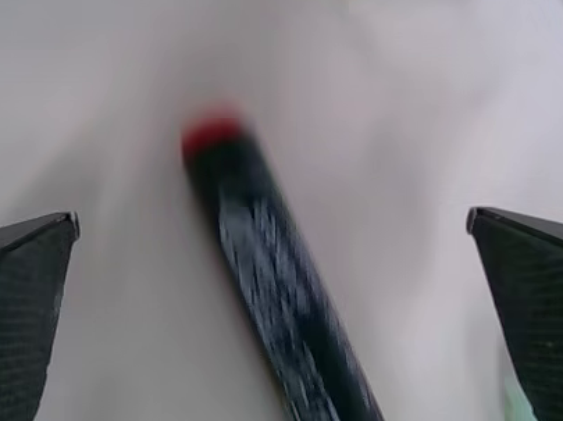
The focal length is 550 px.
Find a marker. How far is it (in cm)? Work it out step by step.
Position in the image: (274, 324)
Edges: (259, 344), (334, 311)
Span in the image = sqrt((334 - 259)^2 + (344 - 311)^2) = 82 px
True span ≈ 2.1 cm
Distance from the camera = focal length * true span / span in the image = 550 * 2.1 / 82 = 14.1 cm
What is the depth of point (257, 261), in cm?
13.8
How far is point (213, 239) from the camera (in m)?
0.148
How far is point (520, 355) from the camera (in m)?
0.086
